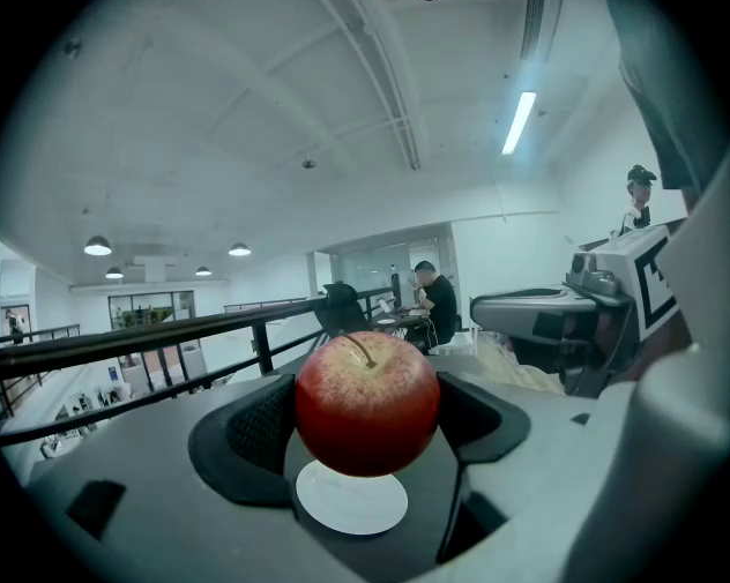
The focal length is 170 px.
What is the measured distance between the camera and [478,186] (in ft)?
8.426

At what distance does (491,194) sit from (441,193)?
932mm

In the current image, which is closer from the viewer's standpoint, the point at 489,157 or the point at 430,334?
the point at 430,334

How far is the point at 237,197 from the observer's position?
121.04 inches

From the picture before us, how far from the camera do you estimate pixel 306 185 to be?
3.454 meters

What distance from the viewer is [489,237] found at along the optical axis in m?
2.658

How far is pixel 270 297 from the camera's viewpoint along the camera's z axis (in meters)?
4.872

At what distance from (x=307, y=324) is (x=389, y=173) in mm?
3279

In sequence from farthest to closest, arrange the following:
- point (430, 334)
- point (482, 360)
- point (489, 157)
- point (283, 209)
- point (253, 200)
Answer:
point (283, 209) → point (253, 200) → point (489, 157) → point (482, 360) → point (430, 334)

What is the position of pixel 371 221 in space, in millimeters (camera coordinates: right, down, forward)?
(128, -1441, 3403)

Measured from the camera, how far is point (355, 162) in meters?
2.925

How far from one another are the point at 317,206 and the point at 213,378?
407.1 centimetres

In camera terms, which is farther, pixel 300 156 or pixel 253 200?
pixel 253 200

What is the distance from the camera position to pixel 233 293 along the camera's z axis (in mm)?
5410

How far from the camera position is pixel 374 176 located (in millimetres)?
3239

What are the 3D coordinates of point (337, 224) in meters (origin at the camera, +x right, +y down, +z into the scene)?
(-0.602, -1.483, 3.684)

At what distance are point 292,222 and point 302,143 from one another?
2108mm

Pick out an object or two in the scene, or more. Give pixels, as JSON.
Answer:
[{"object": "plate", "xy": [350, 501]}, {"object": "apple", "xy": [367, 403]}]
